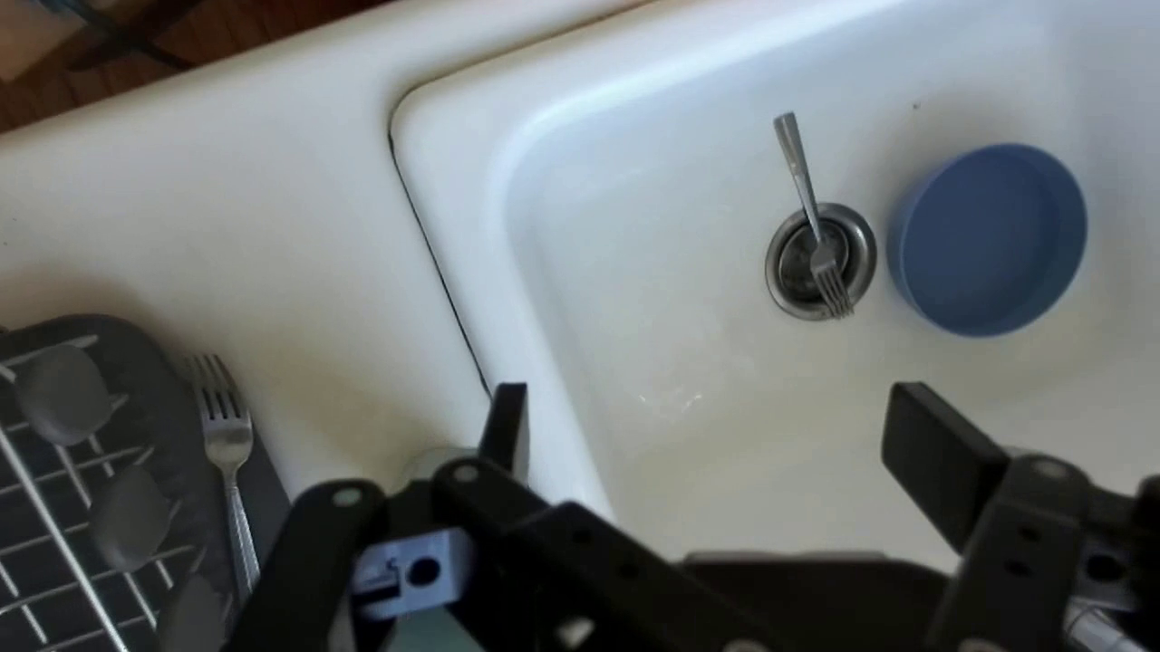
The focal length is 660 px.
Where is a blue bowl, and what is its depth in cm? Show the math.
Location: (993, 239)
Endpoints: (940, 168), (1042, 313)
Size in pixels = √((1042 − 940)² + (313 − 168)²) = 177 px
True size ≈ 16.5 cm
Depth = focal length × true size ÷ size in pixels = 660 × 16.5 ÷ 177 = 61.5 cm
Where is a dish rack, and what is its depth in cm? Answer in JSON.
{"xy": [55, 534], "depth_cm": 32.8}
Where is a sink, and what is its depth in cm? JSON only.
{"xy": [635, 272], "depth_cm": 54.5}
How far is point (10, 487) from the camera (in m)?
0.319
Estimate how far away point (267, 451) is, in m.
0.405
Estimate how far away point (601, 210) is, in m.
0.526
